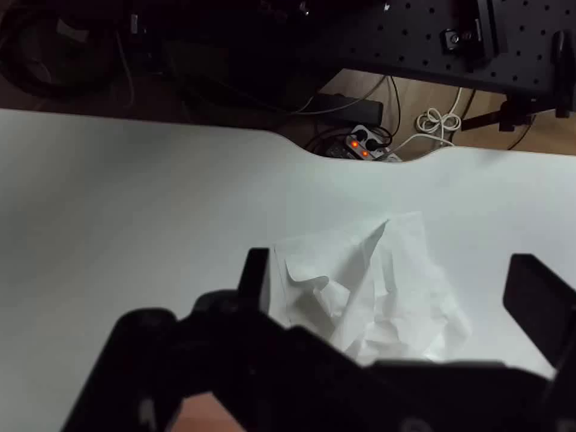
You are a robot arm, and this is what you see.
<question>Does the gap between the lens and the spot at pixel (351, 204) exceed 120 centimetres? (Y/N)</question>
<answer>N</answer>
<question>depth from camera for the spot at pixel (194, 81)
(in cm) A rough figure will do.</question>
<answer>Its depth is about 134 centimetres.</answer>
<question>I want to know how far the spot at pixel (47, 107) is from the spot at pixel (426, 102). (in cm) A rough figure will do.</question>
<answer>My estimate is 116 centimetres.</answer>
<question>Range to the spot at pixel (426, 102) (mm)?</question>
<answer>Close to 1412 millimetres.</answer>
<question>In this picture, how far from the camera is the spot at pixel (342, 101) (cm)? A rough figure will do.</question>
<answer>Roughly 137 centimetres from the viewpoint.</answer>
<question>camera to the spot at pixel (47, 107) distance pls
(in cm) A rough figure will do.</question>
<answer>132 centimetres from the camera.</answer>
